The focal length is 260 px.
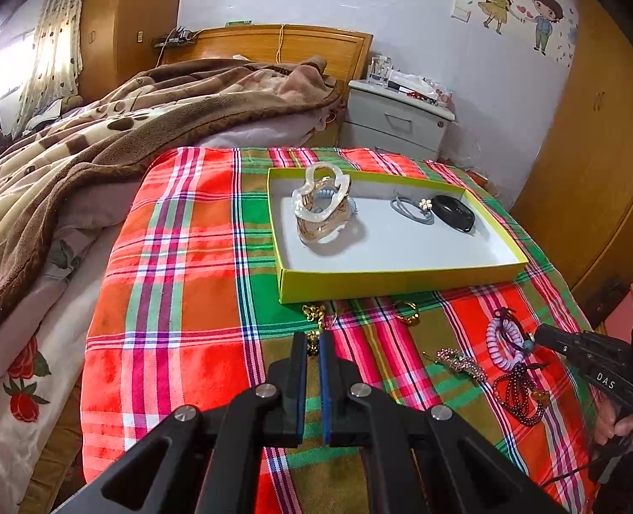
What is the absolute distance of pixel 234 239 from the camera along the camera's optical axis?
22.2 centimetres

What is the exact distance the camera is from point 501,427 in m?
0.13

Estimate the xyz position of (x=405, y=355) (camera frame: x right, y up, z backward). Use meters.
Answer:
(0.064, -0.069, -0.169)

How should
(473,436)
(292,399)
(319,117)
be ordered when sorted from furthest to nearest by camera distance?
(319,117) > (292,399) > (473,436)

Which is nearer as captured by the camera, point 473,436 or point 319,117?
point 473,436

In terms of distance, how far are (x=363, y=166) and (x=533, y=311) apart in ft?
0.98

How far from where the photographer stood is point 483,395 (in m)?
0.15

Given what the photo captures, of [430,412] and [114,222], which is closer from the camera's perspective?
[430,412]

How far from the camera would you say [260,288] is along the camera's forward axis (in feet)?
0.62

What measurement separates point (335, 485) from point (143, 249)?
0.750 feet

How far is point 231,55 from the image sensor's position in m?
1.16

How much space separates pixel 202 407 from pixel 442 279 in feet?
0.66

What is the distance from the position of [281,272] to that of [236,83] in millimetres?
1048

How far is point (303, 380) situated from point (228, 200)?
22.4cm

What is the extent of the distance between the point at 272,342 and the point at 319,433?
0.07 meters

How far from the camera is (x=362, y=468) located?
0.11 meters

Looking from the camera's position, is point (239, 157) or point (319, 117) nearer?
point (239, 157)

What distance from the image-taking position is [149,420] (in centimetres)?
10.4

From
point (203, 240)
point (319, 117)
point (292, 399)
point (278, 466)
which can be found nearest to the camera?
point (292, 399)

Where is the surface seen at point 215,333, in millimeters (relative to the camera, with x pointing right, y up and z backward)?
(-65, -49, -155)

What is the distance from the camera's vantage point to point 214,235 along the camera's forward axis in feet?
0.72

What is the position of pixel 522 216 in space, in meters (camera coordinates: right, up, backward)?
(1.104, 0.237, -1.067)

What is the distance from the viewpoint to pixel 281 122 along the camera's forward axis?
1.959 feet
